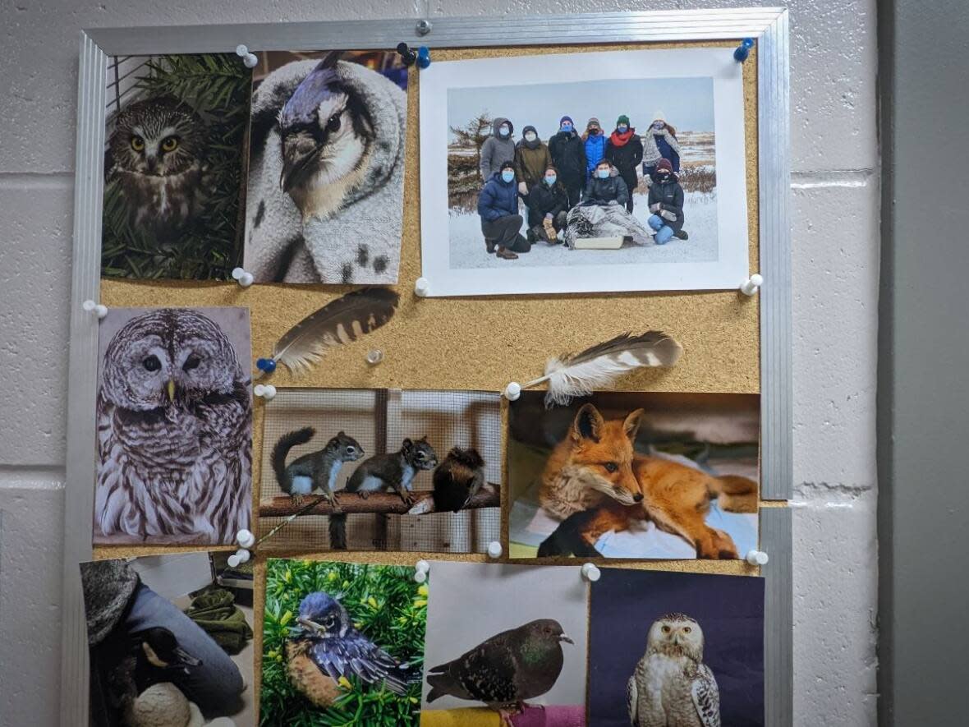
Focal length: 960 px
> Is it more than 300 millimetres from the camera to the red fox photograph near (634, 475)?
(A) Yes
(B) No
A
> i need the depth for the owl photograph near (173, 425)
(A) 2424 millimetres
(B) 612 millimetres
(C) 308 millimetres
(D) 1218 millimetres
B
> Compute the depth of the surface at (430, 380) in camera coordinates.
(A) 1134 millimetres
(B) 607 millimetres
B
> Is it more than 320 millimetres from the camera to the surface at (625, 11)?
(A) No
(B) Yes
B
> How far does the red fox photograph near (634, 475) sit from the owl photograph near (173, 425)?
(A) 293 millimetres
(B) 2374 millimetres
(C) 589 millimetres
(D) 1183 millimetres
A
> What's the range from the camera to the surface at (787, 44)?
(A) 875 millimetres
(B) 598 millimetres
B
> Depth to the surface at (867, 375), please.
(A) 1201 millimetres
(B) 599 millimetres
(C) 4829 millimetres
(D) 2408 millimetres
B
